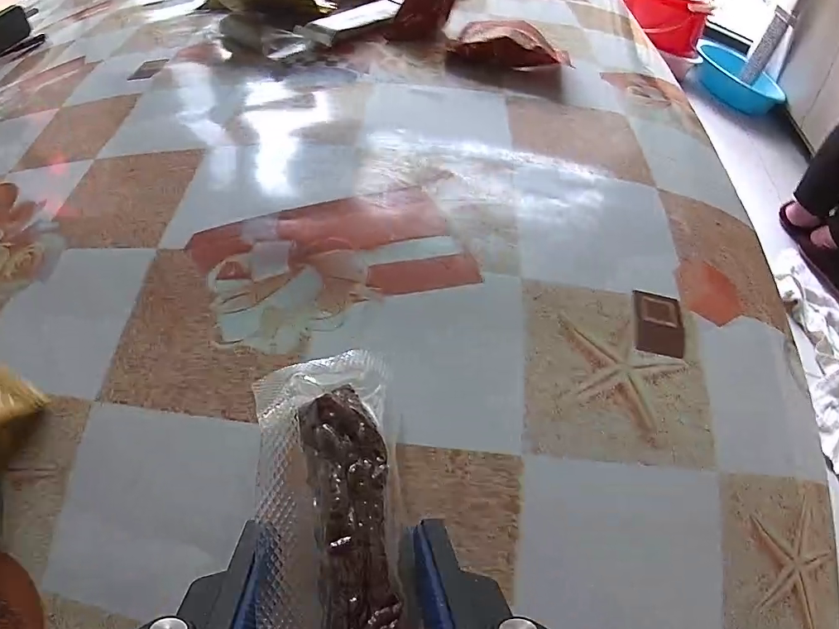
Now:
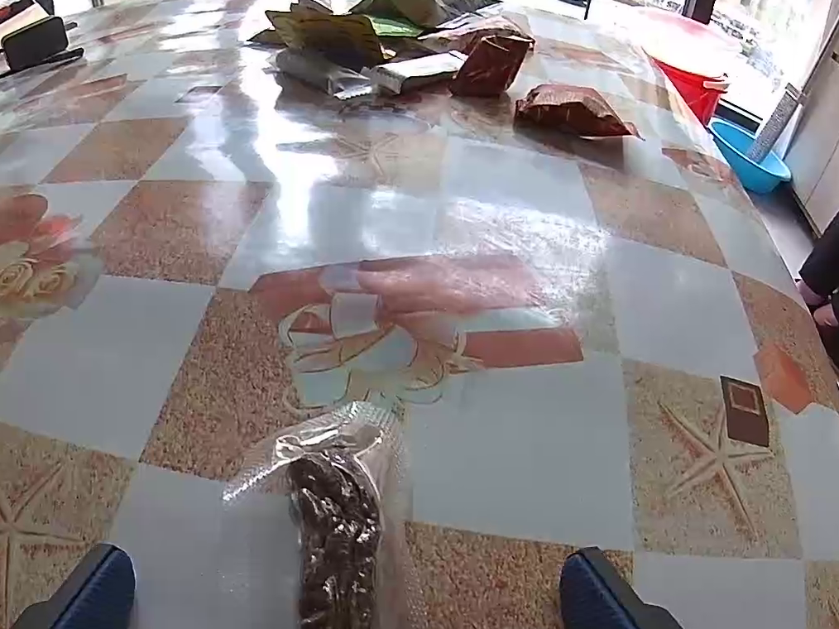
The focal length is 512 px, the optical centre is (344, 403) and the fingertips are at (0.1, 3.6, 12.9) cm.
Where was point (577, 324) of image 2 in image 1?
[478, 249]
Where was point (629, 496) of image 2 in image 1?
[519, 404]
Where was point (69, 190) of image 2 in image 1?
[35, 176]
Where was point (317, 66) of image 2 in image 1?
[254, 30]
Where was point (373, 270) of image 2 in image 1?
[291, 218]
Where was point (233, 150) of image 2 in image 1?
[178, 120]
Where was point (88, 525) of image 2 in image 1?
[60, 457]
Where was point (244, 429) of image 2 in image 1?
[177, 365]
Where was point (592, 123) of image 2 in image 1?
[521, 55]
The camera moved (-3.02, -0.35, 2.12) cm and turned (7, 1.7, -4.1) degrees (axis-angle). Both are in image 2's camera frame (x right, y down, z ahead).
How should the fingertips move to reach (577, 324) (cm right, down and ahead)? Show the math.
Same point in image 1: (478, 249)
Lens distortion: too large to triangulate
Depth ~ 15.0 cm
Right of the camera ~ 7.4 cm
Down from the camera ~ -2.5 cm
From the fingertips = (right, down, depth) - fingertips = (7.4, -2.5, 15.0) - (0.1, 3.6, 12.9) = (7.3, -6.1, 2.1) cm
Between the fingers? no
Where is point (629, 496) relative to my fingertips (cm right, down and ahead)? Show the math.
Same point in image 1: (519, 404)
Lens distortion: too large to triangulate
Depth ~ 11.9 cm
Right of the camera ~ 7.6 cm
Down from the camera ~ 2.5 cm
From the fingertips = (right, down, depth) - fingertips = (7.6, 2.5, 11.9) - (0.1, 3.6, 12.9) = (7.5, -1.1, -1.0) cm
Between the fingers? no
